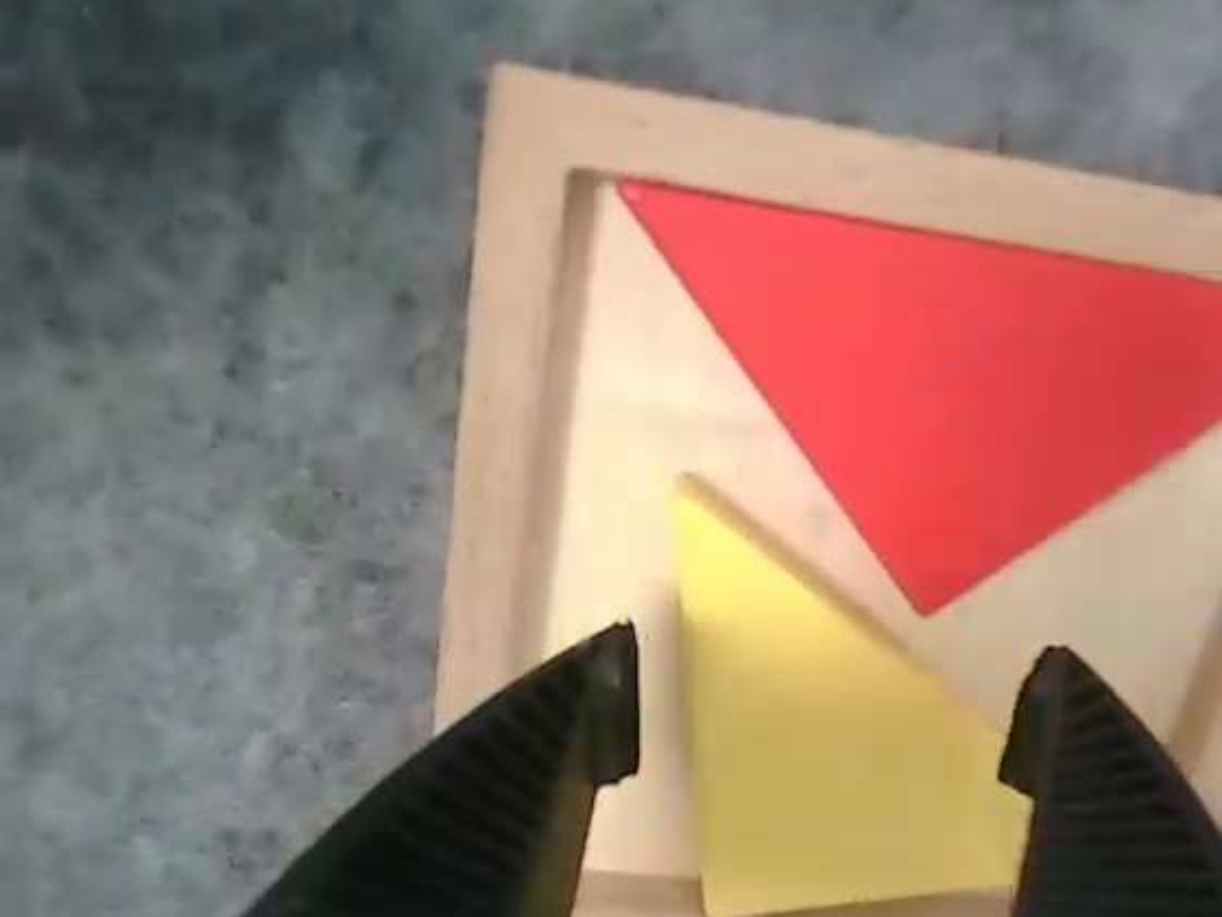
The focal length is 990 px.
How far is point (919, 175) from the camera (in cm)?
11.8
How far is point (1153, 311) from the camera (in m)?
0.13
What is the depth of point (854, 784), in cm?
14.6
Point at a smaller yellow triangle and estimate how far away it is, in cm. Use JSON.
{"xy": [819, 787], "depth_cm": 14.6}
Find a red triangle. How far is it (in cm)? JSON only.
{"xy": [983, 394], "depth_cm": 13.0}
